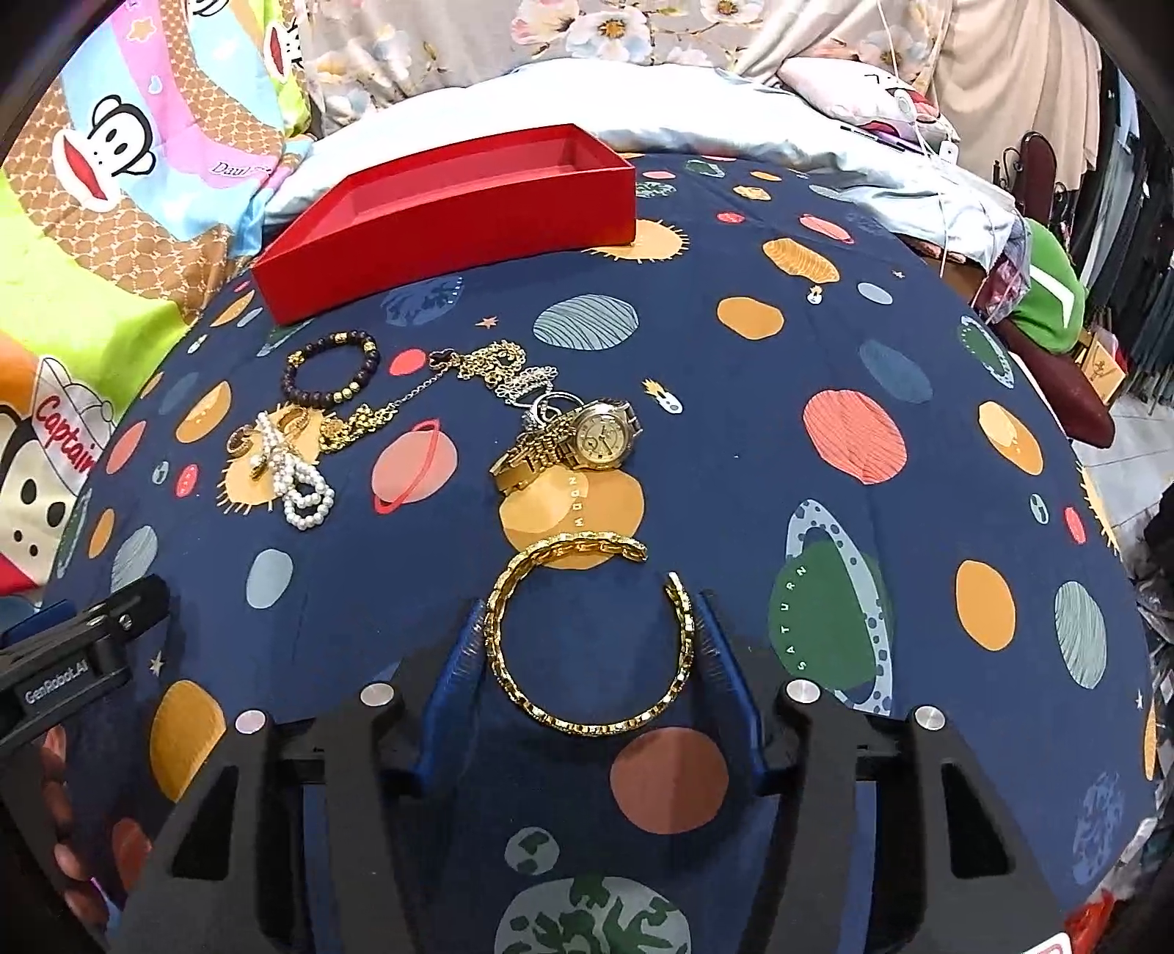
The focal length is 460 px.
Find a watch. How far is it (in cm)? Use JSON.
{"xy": [596, 435], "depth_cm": 14.9}
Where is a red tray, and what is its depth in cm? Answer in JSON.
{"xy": [523, 194], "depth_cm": 21.7}
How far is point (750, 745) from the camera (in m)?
0.064
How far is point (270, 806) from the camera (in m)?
0.042
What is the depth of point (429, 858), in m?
0.087
